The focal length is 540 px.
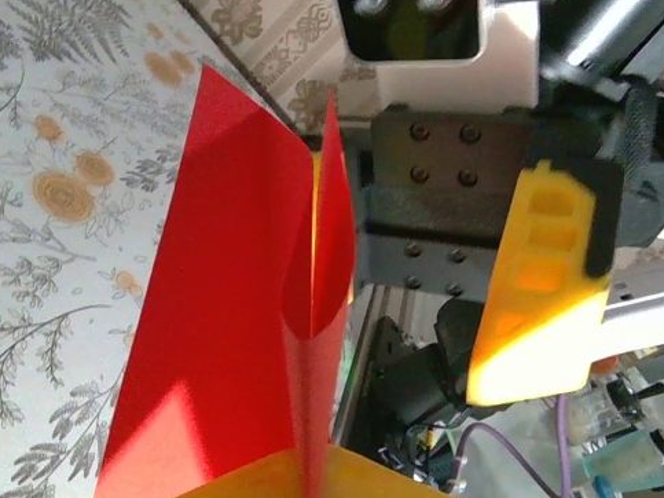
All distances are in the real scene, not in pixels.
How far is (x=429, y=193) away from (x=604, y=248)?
0.219 feet

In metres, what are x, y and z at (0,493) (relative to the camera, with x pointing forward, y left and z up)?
(0.217, 0.144, -0.106)

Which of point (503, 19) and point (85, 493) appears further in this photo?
point (85, 493)

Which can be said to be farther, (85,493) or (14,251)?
(14,251)

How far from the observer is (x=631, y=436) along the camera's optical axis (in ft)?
2.522

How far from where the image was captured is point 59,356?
27.2cm

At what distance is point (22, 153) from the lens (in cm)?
32.5

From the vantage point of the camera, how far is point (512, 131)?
0.166m

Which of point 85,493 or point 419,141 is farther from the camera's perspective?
point 85,493

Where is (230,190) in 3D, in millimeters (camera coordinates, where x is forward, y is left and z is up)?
(159, 30, 17)

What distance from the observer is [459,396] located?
41.9 centimetres

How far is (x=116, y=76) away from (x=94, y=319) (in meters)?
0.236

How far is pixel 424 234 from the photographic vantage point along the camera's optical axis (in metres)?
0.197

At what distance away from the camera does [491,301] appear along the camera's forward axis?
0.421 ft

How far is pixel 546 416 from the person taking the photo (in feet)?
2.542

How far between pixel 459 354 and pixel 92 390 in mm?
262

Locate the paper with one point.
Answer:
(227, 361)

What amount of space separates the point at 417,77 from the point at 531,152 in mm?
44
